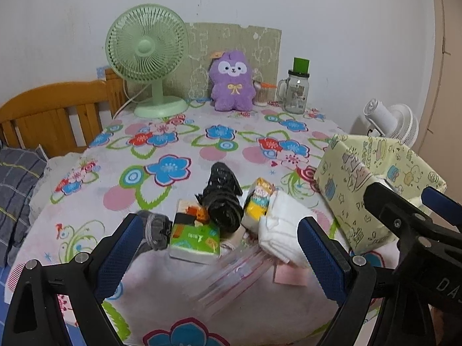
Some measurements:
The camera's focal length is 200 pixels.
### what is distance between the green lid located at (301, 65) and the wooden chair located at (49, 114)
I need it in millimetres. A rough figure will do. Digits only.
999

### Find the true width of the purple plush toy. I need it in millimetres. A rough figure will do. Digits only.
130

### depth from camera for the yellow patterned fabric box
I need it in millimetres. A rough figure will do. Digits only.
232

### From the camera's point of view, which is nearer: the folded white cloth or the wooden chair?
folded white cloth

